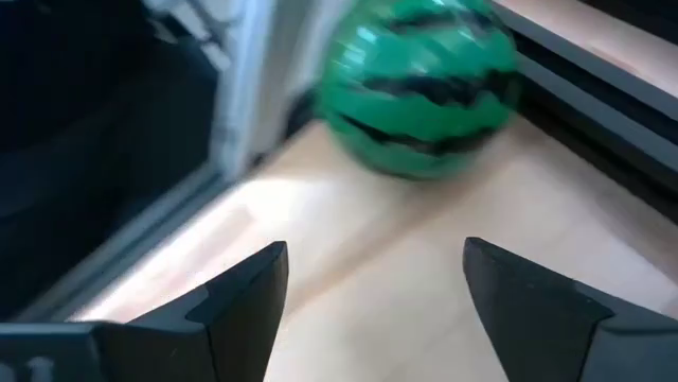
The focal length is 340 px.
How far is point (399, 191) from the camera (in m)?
0.135
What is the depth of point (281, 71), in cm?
14.5
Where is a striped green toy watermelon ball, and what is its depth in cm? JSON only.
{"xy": [422, 99], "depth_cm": 9.3}
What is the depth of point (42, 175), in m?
0.455
